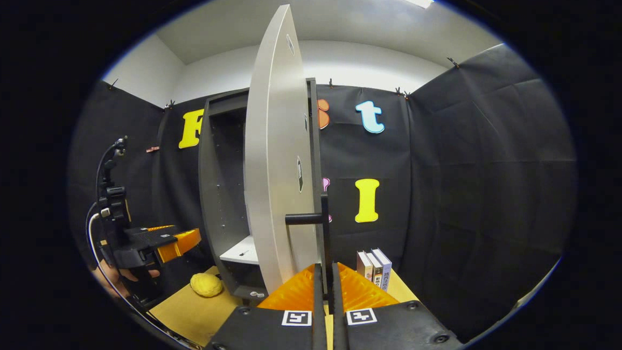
- How far is the cabinet from where the picture was taken? Write "None" for anything that's not in the picture.
- About 41.9 centimeters.
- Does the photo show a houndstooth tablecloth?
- Nope.
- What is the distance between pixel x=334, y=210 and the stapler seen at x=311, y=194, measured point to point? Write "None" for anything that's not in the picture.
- None
